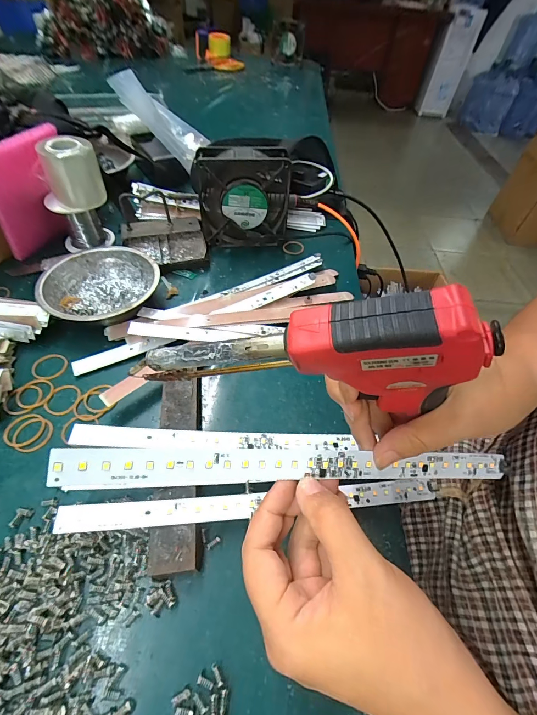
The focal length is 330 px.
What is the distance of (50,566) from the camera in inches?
8.81

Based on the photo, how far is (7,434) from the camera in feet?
0.947

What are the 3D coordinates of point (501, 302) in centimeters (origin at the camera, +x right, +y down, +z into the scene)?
(105.2, -25.0, 148.1)

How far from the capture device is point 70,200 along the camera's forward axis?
0.413 m

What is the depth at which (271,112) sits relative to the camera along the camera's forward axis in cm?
93.6

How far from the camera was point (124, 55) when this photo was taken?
4.133ft

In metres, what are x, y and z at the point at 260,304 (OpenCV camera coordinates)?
(-0.009, -0.062, 0.386)

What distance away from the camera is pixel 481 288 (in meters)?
1.769

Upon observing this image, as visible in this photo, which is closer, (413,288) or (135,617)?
(135,617)

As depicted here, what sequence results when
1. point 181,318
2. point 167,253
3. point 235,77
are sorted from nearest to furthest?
point 181,318, point 167,253, point 235,77

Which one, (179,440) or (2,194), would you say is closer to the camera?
(179,440)

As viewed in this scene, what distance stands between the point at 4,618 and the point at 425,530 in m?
0.324

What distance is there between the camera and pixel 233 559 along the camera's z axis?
0.794 feet

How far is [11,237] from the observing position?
16.25 inches

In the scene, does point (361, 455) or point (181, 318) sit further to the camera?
point (181, 318)

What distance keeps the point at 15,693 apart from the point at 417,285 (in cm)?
123.4

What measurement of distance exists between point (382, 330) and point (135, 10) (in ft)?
5.626

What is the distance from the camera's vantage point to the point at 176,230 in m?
0.476

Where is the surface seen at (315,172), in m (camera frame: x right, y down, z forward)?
(0.081, -0.320, 0.567)

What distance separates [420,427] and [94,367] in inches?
12.11

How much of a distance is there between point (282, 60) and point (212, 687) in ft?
6.007

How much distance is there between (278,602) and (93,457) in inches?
4.44

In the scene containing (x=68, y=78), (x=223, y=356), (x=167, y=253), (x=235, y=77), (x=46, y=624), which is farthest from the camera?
(x=235, y=77)
